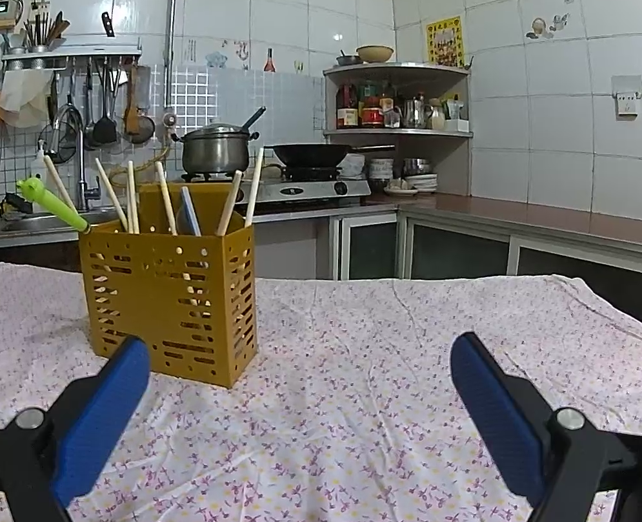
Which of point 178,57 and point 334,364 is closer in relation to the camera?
point 334,364

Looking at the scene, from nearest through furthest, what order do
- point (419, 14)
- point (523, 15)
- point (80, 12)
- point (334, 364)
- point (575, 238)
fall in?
point (334, 364) → point (575, 238) → point (80, 12) → point (523, 15) → point (419, 14)

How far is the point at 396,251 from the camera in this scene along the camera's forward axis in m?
1.621

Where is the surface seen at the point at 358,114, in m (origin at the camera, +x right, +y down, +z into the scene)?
(0.196, -0.740, 1.917)

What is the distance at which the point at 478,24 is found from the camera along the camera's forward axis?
1.649m

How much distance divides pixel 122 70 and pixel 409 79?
1398 mm

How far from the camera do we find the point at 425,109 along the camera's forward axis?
180.9cm

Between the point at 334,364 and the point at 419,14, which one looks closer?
the point at 334,364

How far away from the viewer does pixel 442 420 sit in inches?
10.93

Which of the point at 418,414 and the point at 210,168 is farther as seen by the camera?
the point at 210,168

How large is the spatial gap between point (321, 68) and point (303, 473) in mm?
2028

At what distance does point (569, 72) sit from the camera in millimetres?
1335

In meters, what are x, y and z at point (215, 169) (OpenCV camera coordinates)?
(-0.365, -0.315, 1.322)

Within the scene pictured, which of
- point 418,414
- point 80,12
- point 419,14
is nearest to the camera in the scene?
point 418,414

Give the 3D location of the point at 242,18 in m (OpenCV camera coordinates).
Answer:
(-0.365, -1.144, 1.608)

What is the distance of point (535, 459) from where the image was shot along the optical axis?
0.061 metres

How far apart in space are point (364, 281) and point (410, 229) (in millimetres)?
1017

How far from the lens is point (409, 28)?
2022 millimetres

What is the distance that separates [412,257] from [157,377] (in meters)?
1.376

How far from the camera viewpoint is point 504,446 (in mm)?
73

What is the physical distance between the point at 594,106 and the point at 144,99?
1890 mm

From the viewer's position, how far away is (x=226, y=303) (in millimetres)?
312

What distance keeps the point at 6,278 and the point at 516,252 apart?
1.318 metres
